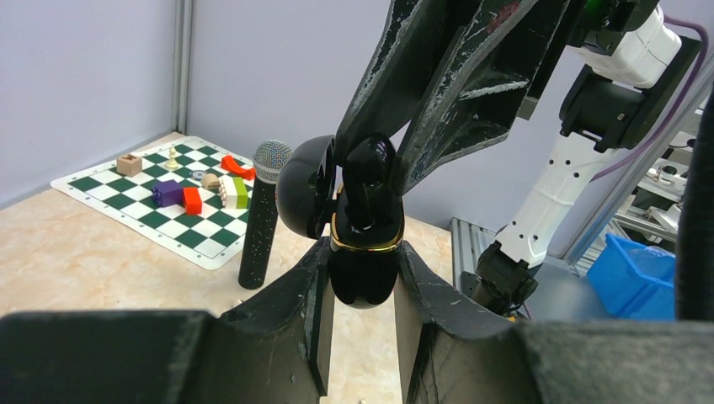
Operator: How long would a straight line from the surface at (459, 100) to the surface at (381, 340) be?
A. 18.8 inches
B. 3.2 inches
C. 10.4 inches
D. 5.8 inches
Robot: A
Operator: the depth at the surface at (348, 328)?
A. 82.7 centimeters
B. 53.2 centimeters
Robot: B
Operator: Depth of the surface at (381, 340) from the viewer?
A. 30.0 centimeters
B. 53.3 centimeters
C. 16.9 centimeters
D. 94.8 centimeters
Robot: B
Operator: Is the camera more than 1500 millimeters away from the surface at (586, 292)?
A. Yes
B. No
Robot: B
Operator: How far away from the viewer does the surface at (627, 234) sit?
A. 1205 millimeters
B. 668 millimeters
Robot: A
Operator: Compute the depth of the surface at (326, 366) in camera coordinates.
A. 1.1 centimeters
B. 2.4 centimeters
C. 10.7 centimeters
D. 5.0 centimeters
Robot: C
